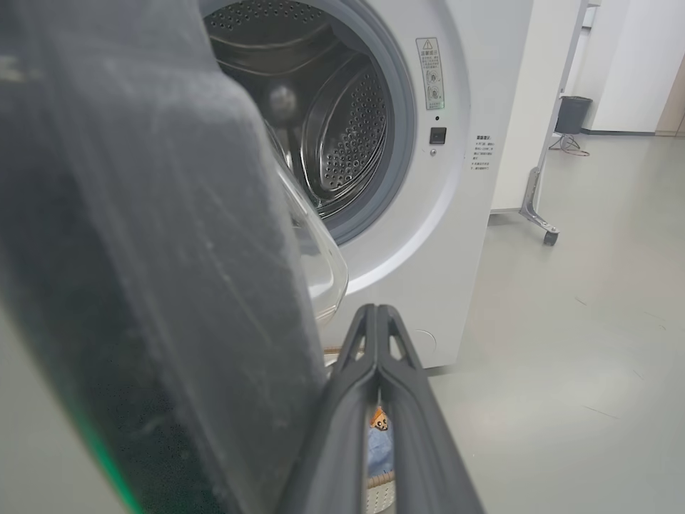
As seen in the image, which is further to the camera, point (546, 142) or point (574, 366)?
point (546, 142)

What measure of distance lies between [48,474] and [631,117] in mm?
4011

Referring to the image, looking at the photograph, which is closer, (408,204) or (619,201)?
(408,204)

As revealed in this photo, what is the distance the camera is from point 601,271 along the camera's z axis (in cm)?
101.6

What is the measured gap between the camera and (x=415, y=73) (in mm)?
422

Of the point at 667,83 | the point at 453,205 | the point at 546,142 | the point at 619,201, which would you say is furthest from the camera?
the point at 667,83

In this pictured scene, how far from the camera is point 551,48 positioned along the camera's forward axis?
103.1 centimetres

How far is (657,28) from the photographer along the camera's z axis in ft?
8.091

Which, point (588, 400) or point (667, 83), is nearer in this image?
point (588, 400)

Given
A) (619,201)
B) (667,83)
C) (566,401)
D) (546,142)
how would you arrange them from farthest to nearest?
(667,83), (619,201), (546,142), (566,401)

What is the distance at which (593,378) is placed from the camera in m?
0.669

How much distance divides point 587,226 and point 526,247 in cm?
37.2

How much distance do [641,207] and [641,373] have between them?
117.2 cm

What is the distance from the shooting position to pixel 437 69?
1.378 ft

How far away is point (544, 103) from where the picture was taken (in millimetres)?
1106

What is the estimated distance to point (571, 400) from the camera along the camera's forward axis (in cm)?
62.6

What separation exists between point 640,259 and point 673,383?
588 millimetres

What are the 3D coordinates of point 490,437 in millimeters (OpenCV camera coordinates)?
(252, 309, 566)

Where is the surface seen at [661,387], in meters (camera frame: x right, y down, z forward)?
(0.650, 0.267, 0.642)

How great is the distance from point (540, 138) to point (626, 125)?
8.422 feet

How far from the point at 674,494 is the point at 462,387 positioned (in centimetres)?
36.1

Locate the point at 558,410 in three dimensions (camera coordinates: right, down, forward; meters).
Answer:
(0.402, 0.286, 0.610)

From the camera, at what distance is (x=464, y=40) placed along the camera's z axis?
0.393 m
